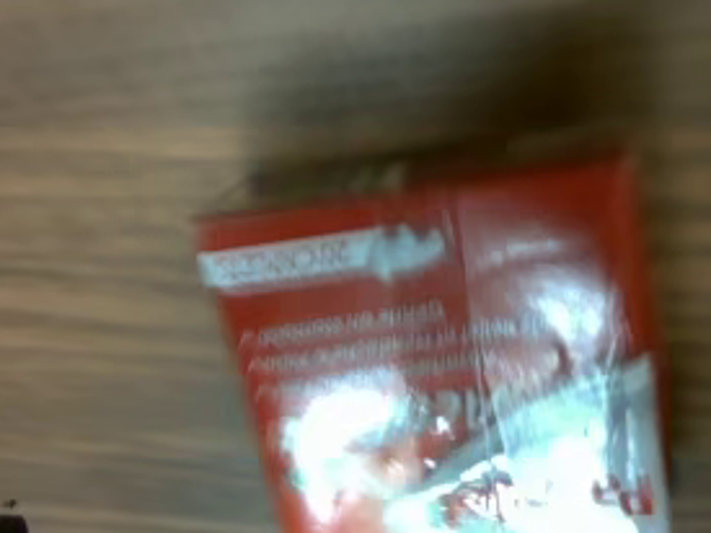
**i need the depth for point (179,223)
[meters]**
0.169 m

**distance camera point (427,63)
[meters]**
0.149 m

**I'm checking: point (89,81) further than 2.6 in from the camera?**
Yes

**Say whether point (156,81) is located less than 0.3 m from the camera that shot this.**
Yes

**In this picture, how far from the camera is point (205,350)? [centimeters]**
17.9 cm

